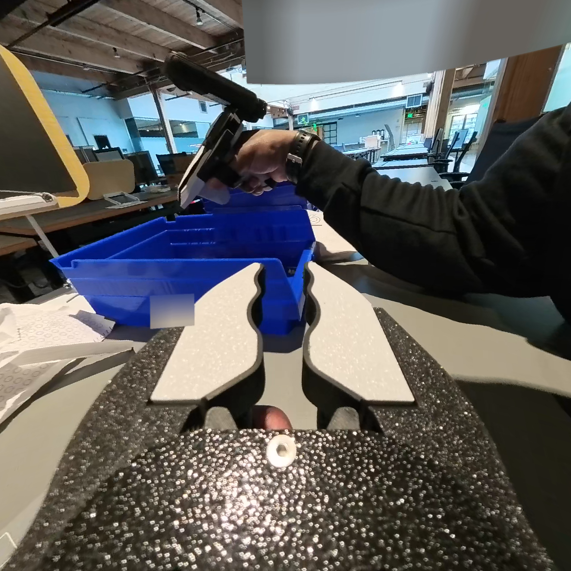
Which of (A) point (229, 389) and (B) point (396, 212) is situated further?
(B) point (396, 212)

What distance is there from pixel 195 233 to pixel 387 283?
35.2cm

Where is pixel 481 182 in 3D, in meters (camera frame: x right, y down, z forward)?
(0.238, -0.126, 0.296)

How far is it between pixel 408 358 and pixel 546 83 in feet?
5.48

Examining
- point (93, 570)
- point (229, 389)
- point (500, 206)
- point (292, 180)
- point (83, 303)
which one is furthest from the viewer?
point (83, 303)

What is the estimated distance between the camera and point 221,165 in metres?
0.34

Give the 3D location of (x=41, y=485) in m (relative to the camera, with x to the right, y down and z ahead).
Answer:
(-0.171, 0.139, 0.169)

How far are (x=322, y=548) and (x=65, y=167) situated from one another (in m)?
0.57

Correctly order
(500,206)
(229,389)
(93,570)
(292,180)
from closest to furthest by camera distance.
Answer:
(93,570)
(229,389)
(500,206)
(292,180)

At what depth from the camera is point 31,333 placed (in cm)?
27.0

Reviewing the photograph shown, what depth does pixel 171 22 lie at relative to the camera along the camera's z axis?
4524mm

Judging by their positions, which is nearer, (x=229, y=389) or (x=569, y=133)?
(x=229, y=389)

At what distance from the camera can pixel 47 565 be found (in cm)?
3.6

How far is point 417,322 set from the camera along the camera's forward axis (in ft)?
0.94

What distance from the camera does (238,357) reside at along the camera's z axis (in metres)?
0.07

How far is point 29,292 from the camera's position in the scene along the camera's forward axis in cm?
141.1

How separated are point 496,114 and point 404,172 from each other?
2.870 feet

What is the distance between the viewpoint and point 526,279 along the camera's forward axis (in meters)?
0.28

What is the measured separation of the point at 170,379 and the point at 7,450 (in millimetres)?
252

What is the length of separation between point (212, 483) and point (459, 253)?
348 mm

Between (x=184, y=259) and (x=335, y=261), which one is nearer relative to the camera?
(x=184, y=259)

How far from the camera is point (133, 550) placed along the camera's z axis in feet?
0.12

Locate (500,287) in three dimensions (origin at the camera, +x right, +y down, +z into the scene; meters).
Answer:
(0.263, 0.002, 0.297)
